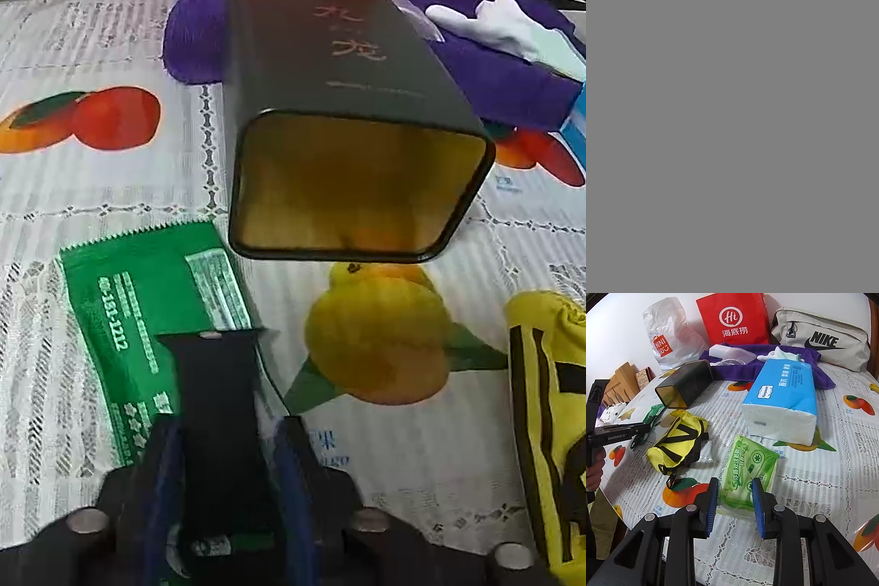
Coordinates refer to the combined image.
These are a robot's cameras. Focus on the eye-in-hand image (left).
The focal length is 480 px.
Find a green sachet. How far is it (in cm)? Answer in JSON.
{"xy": [149, 298], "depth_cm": 14.9}
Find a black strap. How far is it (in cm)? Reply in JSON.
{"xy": [219, 392], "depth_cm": 13.1}
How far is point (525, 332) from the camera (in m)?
0.13
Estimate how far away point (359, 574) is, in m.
0.07
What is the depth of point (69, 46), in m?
0.25
